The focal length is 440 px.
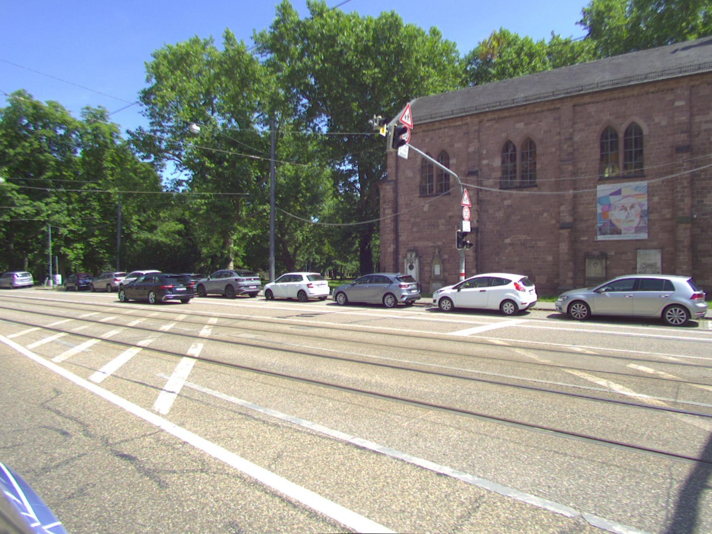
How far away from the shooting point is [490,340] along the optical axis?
33.2 ft

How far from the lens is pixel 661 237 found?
19135 millimetres

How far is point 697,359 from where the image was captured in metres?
7.47

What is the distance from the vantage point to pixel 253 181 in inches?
1543

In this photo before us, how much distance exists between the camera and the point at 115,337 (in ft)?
35.9

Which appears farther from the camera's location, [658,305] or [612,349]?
[658,305]

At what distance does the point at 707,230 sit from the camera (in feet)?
60.0

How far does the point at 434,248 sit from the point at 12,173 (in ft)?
148

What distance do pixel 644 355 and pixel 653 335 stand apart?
398 cm

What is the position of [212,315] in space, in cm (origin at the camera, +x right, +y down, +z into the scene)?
(-546, 179, 1712)

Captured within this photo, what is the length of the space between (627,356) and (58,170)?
185ft

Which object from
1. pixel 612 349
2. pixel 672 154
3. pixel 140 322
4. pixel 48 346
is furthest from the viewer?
pixel 672 154

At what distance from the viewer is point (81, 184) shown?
49.5 m

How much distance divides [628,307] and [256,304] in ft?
56.4

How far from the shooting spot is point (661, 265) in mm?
19100

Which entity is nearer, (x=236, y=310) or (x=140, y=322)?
(x=140, y=322)

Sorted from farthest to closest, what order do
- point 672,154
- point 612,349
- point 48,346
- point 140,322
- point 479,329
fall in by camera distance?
1. point 672,154
2. point 140,322
3. point 479,329
4. point 48,346
5. point 612,349

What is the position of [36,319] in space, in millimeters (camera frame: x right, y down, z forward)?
(-10995, 1754, 15604)

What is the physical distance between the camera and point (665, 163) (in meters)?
19.1

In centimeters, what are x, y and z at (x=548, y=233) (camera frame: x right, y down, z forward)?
(948, -159, 2154)

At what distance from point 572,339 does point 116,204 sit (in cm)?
5011

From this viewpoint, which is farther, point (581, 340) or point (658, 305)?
point (658, 305)

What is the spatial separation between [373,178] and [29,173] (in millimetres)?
37645
